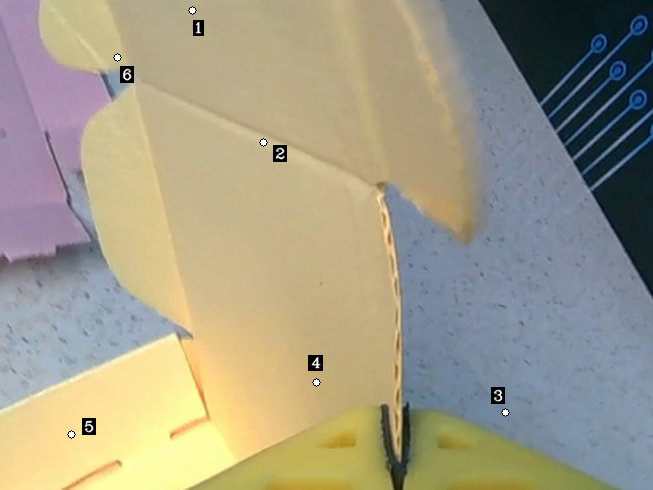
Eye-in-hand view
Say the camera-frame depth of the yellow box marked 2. About 4.9 inches.
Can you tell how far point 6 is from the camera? About 7.3 inches.
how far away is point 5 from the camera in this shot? About 9.4 inches.
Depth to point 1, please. About 5.0 inches.
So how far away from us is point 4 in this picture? About 5.7 inches.
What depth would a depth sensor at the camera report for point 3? About 14.7 inches.
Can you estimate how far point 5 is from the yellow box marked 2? About 6.6 inches.
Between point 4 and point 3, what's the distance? About 10.4 inches.
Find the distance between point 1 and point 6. About 2.7 inches.
